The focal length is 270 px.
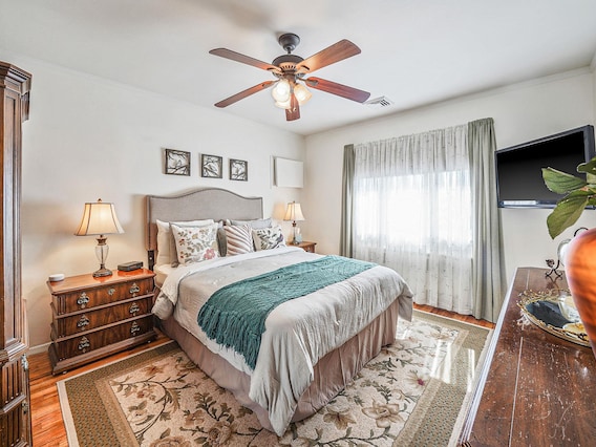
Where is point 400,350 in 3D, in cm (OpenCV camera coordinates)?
(95, 119, 254)

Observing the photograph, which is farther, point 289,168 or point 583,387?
point 289,168

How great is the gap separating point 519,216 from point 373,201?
68.7 inches

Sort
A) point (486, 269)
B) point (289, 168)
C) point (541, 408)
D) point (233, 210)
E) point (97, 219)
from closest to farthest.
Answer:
point (541, 408)
point (97, 219)
point (486, 269)
point (233, 210)
point (289, 168)

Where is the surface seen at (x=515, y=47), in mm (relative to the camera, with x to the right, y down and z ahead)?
(1839, -1484, 2319)

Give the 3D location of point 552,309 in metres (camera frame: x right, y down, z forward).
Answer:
(1.18, 0.40, 1.28)

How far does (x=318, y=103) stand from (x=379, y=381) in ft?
10.3

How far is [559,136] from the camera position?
215 cm

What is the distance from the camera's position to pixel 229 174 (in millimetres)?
3936

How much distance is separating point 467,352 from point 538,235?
1514 mm

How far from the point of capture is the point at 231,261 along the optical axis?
2888 mm

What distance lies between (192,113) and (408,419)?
3.82 m

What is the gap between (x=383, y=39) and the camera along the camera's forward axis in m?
2.19

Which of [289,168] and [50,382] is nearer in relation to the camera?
[50,382]

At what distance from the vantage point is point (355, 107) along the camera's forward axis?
363 cm

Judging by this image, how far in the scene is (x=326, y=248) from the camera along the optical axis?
4803 mm

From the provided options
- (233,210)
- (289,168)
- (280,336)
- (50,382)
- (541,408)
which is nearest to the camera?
(541,408)

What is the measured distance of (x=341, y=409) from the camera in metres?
1.83

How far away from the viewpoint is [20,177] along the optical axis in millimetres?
1107

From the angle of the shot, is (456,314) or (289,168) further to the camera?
(289,168)

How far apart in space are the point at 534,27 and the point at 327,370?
297cm

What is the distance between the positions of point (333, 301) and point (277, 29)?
2.06 m

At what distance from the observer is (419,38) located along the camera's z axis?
2186 millimetres
